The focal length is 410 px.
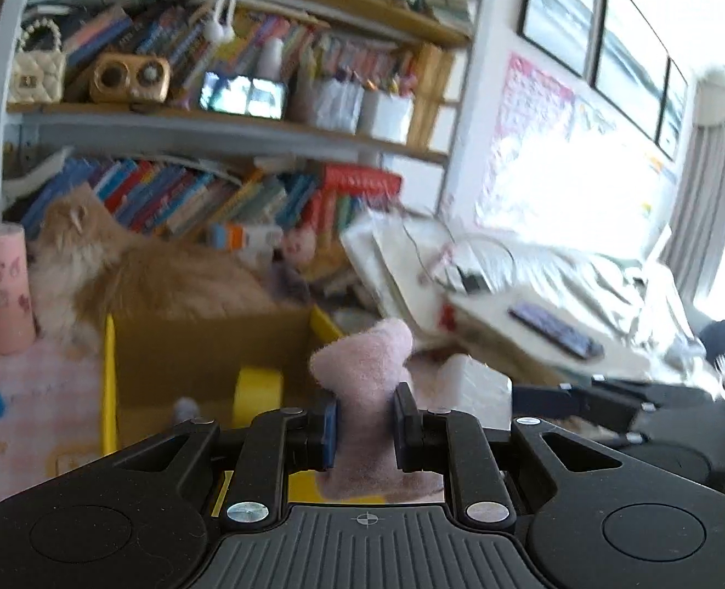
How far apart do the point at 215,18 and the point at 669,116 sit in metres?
2.884

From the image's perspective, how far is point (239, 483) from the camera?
0.218 ft

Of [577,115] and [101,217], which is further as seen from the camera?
[577,115]

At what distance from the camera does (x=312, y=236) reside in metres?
0.832

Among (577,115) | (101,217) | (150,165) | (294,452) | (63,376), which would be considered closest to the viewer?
(294,452)

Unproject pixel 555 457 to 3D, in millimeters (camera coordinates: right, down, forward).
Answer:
(39, 33, 72)

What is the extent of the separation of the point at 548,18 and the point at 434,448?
171.0 centimetres

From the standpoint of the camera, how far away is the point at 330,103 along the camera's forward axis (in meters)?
0.685

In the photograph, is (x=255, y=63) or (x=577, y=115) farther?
(x=577, y=115)

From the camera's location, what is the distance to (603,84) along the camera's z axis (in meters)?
1.513

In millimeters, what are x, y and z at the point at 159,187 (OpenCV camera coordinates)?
(-372, -196, 670)

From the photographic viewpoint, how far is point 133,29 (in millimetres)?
514

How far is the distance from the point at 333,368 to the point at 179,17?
2.420 ft

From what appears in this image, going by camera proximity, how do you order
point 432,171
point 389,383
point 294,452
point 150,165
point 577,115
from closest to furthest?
point 294,452 → point 389,383 → point 150,165 → point 432,171 → point 577,115

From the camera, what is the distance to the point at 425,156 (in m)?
0.871

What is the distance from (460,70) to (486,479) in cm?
101.6

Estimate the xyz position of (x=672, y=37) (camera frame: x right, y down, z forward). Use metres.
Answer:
(2.075, -1.730, 1.738)

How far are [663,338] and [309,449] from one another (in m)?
2.320

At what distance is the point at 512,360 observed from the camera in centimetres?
59.0

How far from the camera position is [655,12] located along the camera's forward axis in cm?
155.2

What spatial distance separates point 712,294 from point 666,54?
6.405 ft

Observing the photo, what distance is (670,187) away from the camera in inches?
93.58

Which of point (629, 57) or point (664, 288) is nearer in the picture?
point (629, 57)
